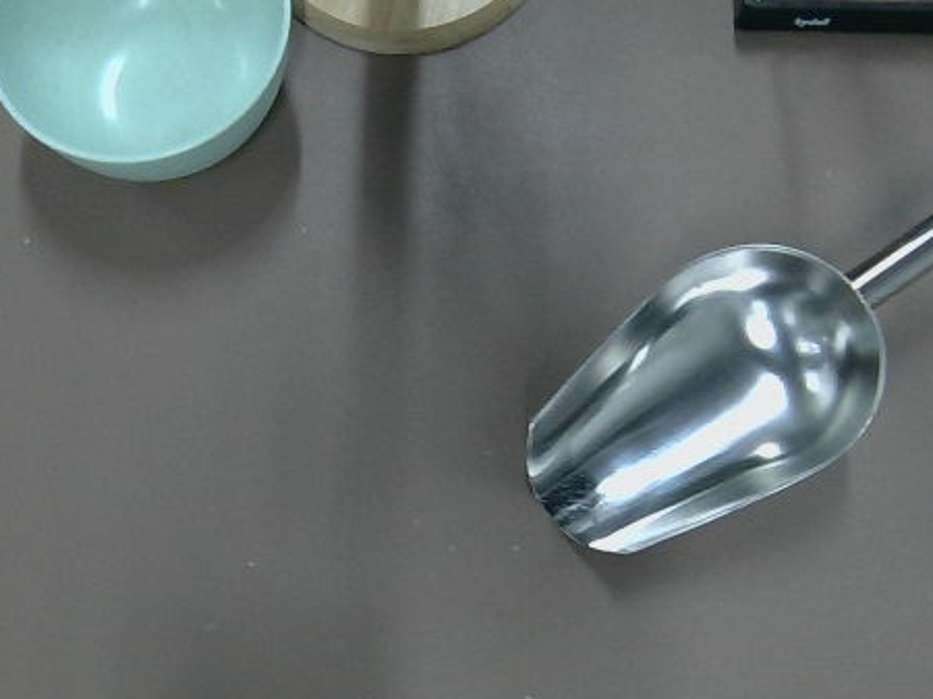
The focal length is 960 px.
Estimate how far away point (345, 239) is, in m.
0.439
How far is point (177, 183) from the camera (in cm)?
45.0
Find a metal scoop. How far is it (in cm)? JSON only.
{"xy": [739, 380], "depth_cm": 39.0}
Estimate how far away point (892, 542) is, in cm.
39.9
